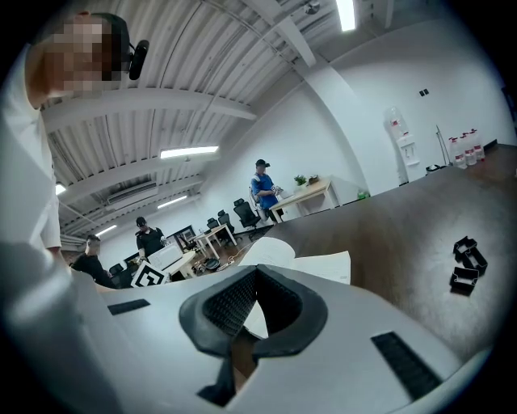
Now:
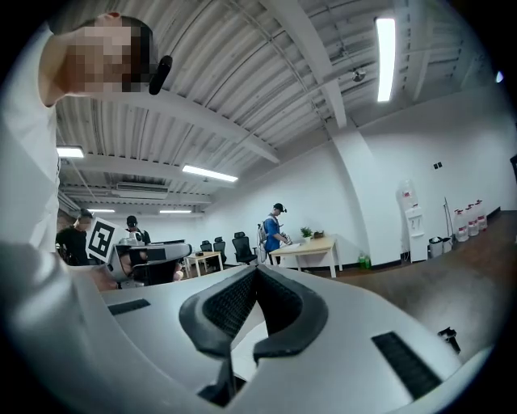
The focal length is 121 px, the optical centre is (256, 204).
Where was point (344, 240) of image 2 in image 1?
[340, 180]
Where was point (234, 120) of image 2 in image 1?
[195, 89]
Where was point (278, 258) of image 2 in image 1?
[279, 211]
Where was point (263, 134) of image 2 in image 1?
[230, 93]
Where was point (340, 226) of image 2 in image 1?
[333, 167]
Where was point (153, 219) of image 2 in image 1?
[155, 217]
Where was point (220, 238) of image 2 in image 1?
[222, 212]
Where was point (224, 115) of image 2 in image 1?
[181, 88]
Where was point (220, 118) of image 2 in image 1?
[179, 92]
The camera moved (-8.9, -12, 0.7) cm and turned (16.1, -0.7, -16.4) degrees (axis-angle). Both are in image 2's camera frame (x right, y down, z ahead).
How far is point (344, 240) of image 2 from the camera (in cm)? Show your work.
Same point in image 1: (340, 180)
Lens distortion: too large to triangulate
Depth ~ 204.4 cm
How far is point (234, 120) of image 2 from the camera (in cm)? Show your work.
Same point in image 1: (195, 89)
Lens distortion: too large to triangulate
Depth ~ 189.9 cm
